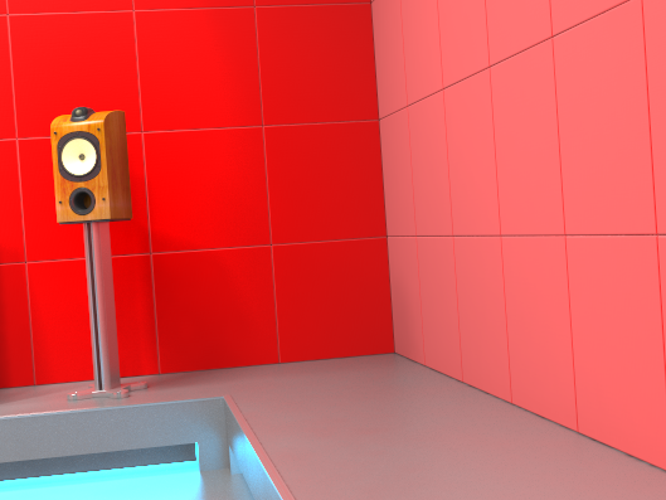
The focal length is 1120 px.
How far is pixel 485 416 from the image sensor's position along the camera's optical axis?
3.15m

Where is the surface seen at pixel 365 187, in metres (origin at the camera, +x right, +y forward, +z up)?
(0.14, 4.76, 0.27)

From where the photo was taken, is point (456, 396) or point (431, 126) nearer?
point (456, 396)

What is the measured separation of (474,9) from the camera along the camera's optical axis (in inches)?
134

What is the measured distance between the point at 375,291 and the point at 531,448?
2.14m

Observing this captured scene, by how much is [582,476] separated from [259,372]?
88.8 inches

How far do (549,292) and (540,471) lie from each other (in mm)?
640

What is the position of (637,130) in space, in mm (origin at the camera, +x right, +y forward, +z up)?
(648, 2369, 254)

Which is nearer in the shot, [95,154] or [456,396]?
[456,396]

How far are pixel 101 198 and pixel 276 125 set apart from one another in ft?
3.18

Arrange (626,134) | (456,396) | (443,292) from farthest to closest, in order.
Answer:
1. (443,292)
2. (456,396)
3. (626,134)

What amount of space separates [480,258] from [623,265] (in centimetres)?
104

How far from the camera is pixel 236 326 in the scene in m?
4.67

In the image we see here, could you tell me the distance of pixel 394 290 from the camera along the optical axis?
4.71 meters

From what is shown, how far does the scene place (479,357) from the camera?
11.8 feet

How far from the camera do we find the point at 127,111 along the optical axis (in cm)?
458

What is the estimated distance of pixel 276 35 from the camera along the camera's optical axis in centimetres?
468

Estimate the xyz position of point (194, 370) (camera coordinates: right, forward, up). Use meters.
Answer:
(-0.57, 4.64, -0.50)

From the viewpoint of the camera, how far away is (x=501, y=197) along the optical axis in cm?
327

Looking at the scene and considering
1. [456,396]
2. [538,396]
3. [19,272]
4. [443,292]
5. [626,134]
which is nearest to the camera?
[626,134]

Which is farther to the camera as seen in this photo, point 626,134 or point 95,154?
point 95,154

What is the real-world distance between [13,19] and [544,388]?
2702mm

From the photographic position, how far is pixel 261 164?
468 centimetres
